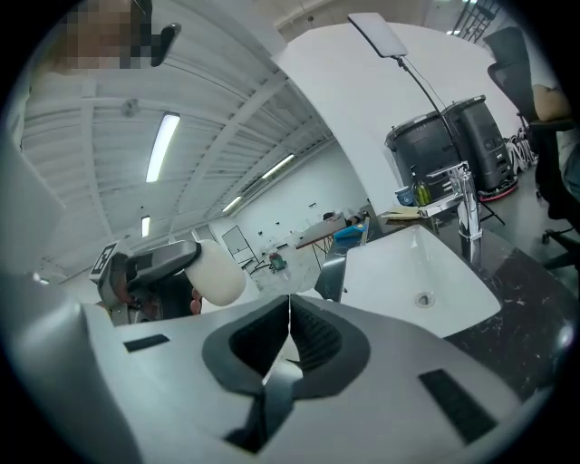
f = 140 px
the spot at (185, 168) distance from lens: 2154 millimeters
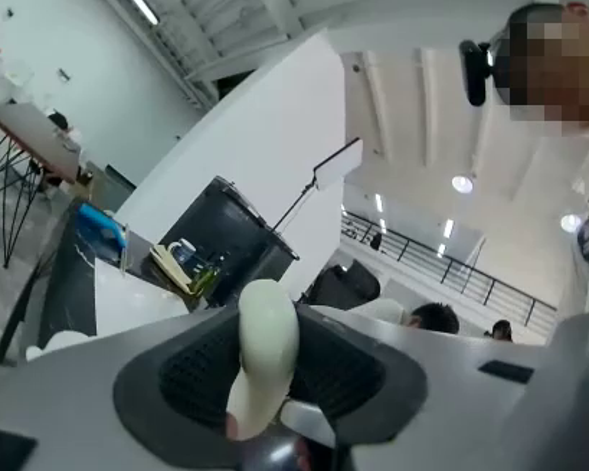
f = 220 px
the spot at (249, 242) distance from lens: 1754 millimeters
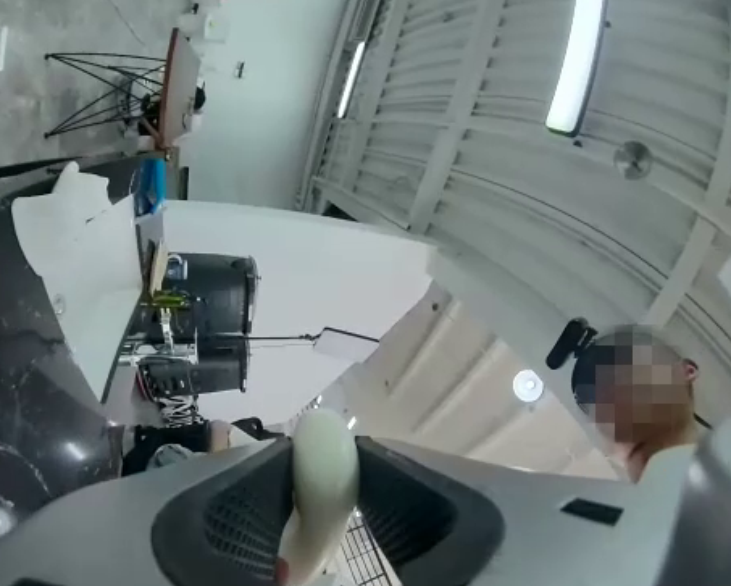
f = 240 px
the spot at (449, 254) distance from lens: 1998 millimeters
